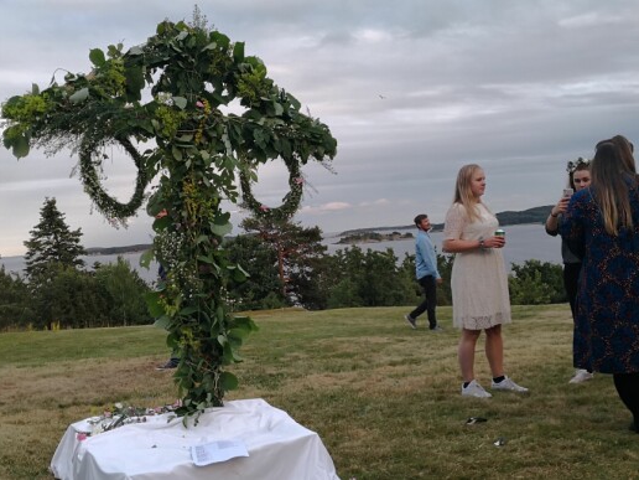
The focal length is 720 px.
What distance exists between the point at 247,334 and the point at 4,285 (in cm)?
5810

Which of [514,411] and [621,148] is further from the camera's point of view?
[514,411]

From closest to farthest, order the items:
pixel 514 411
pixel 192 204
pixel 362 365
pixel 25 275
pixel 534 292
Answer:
pixel 192 204, pixel 514 411, pixel 362 365, pixel 534 292, pixel 25 275

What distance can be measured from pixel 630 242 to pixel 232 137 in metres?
2.67

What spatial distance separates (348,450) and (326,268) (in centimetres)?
4489

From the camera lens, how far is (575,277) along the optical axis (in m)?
6.62

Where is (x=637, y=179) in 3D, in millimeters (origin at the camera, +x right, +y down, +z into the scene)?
(2122, -405, 4736)

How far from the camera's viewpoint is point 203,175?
169 inches

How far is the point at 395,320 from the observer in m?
13.9

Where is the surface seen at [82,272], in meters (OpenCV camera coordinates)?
(-16.87, 2.29, 51.32)

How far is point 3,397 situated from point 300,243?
41571mm

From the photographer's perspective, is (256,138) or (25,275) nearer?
(256,138)

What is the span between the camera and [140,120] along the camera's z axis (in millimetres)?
4152

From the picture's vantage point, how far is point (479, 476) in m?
4.35

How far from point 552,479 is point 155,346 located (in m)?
9.02

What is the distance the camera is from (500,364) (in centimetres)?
649

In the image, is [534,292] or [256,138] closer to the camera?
[256,138]

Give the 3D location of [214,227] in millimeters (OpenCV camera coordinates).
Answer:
(-627, -74, 4308)

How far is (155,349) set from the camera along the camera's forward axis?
11.8 meters

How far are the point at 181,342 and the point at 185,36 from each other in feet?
6.07

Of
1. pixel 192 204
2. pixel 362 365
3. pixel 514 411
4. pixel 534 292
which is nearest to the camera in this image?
pixel 192 204

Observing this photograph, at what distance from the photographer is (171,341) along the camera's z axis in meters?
4.30

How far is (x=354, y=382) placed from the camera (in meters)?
7.55
